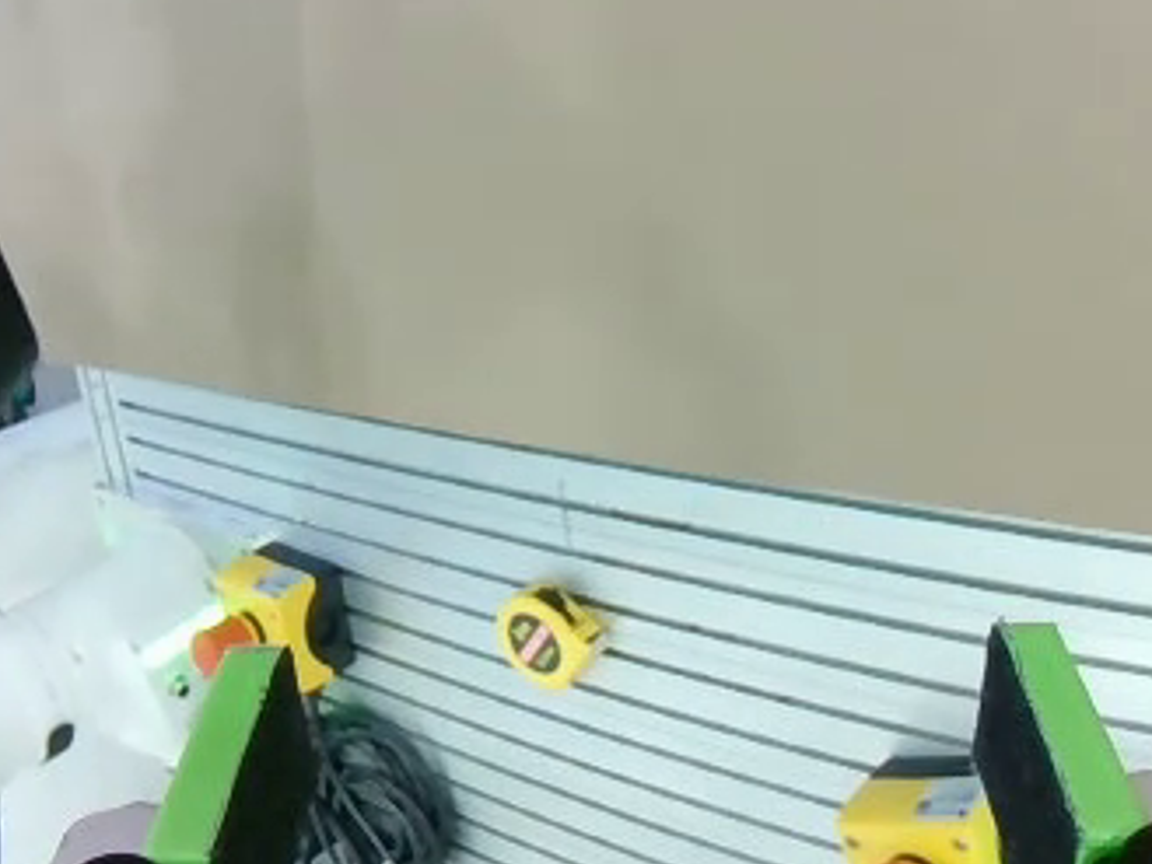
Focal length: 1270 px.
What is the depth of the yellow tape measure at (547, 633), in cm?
73.5
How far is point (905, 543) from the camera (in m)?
0.57
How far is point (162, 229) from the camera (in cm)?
60.7
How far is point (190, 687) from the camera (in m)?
0.88
